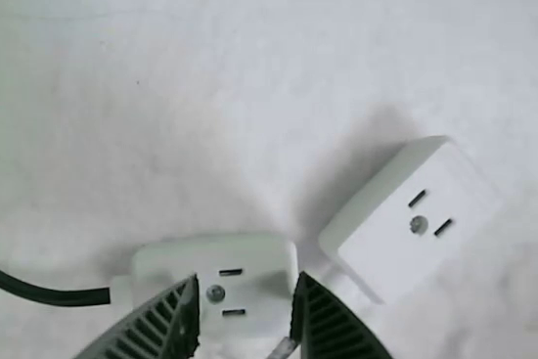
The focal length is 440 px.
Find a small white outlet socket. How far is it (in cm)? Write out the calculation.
Position in the image: (247, 272)
Edges: (202, 238), (207, 335)
Apparent size = sqrt((207 - 202)^2 + (335 - 238)^2) = 97 px
Real size ≈ 2.8 cm
Depth = focal length * real size / apparent size = 440 * 2.8 / 97 = 12.7 cm
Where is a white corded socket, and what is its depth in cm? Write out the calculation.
Position in the image: (427, 201)
Edges: (351, 276), (470, 160)
Apparent size = sqrt((470 - 351)^2 + (276 - 160)^2) = 166 px
Real size ≈ 4.6 cm
Depth = focal length * real size / apparent size = 440 * 4.6 / 166 = 12.2 cm
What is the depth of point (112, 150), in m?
0.136
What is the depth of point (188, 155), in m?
0.137
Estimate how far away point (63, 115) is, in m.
0.134
